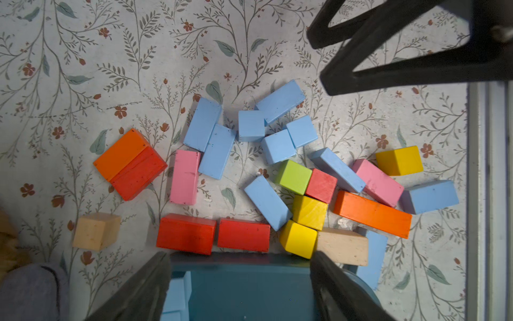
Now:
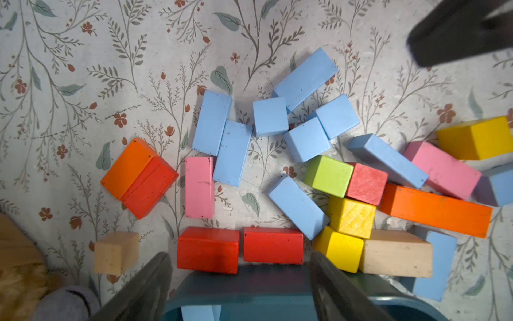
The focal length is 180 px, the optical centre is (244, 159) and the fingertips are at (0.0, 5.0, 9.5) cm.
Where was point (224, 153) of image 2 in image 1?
[210, 150]
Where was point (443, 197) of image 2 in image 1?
[378, 203]
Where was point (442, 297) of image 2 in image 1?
[378, 289]
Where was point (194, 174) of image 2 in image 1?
[182, 165]
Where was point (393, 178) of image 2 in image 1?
[342, 185]
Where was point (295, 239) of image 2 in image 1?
[263, 229]
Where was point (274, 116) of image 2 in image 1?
[254, 124]
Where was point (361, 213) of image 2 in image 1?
[316, 209]
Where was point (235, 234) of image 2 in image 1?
[212, 222]
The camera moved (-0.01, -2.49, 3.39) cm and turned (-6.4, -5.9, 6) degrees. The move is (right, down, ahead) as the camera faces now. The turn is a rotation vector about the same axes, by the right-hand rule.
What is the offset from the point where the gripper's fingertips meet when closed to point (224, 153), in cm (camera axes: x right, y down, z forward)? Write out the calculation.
Same point in image 1: (210, 150)
Lens distortion: small
Corrected for the turn = (210, 150) rotated by (6.4, 5.9, -6) degrees = (227, 133)
Shift in y = 133 - 153 = -20 px
Pixels from centre = 133 - 159 = -26 px
Depth = (focal length · move down - pixels from centre · move ahead) / shift = (180 · (-2.49) - (-26) · 3.39) / (-20) = (-448.2 - (-88.14)) / (-20) = -360.06 / (-20) = 18.0 cm
Right of the camera = (x - centre x) · depth / focal length = (224 - 244) · 18.0 / 180 = -2.0 cm
Down from the camera = (y - centre y) · depth / focal length = (153 - 159) · 18.0 / 180 = -0.6 cm
From the fingertips = (right, down, depth) - fingertips = (-2.0, -0.6, 18.0) - (0.0, 5.0, 9.5) = (-2.0, -5.6, 8.5) cm
Between the fingers? no
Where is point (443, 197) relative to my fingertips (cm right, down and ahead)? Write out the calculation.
Same point in image 1: (378, 203)
Lens distortion: small
Corrected for the turn = (378, 203) rotated by (6.4, 5.9, -6) degrees = (410, 169)
Shift in x = 410 - 443 = -33 px
Pixels from centre = 410 - 244 = 166 px
Depth = (focal length · move right - pixels from centre · move ahead) / shift = (180 · (-0.01) - 166 · 3.39) / (-33) = (-1.8 - 562.74) / (-33) = -564.54 / (-33) = 17.1 cm
Right of the camera ≈ 19.1 cm
Down from the camera ≈ 3.4 cm
From the fingertips = (right, down, depth) - fingertips = (19.1, 3.4, 17.1) - (0.0, 5.0, 9.5) = (19.1, -1.6, 7.6) cm
Between the fingers? no
